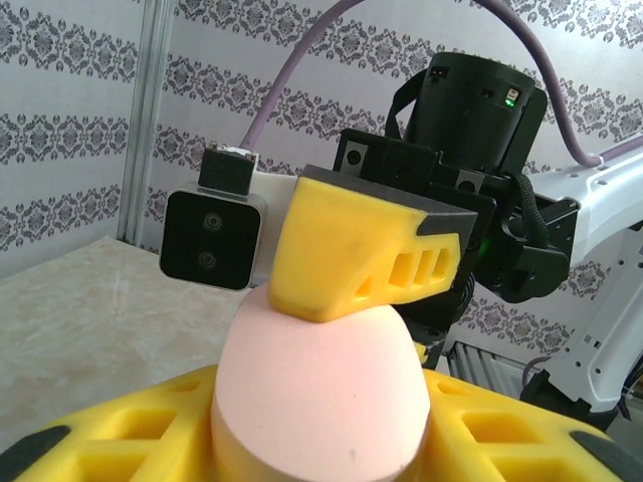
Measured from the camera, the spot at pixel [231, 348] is 8 cm away.
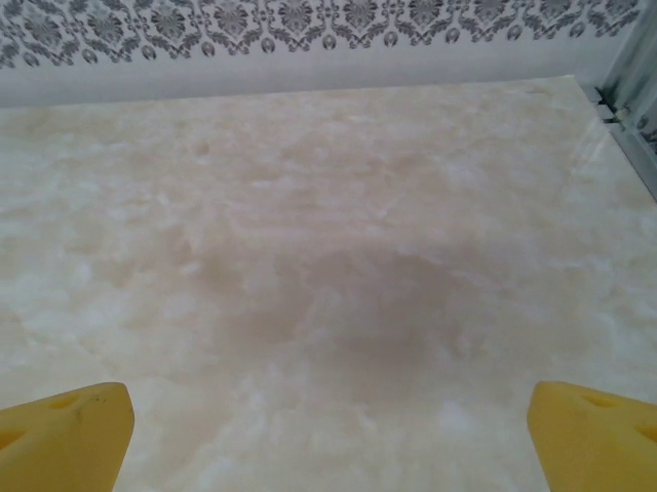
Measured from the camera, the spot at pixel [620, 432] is 7 cm away.
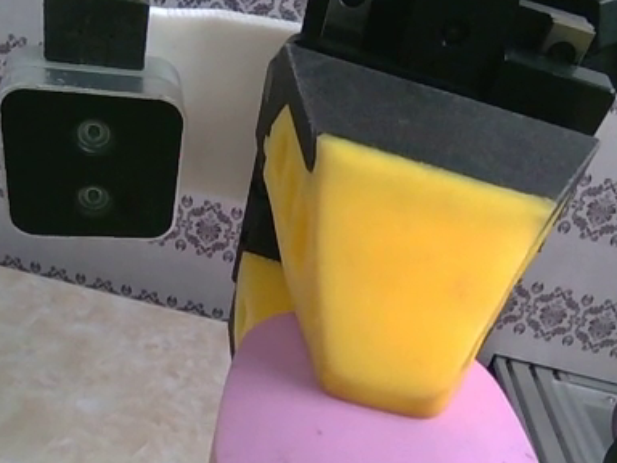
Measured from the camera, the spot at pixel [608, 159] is 68 cm away.
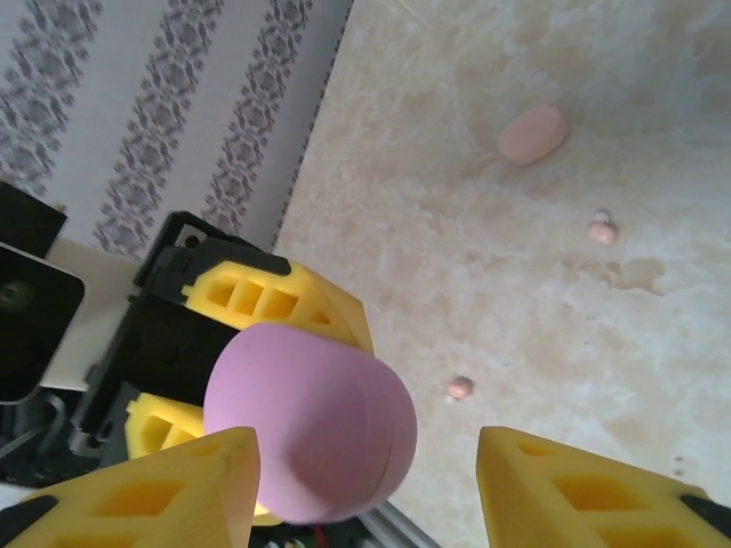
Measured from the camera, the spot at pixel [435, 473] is 42 cm away.
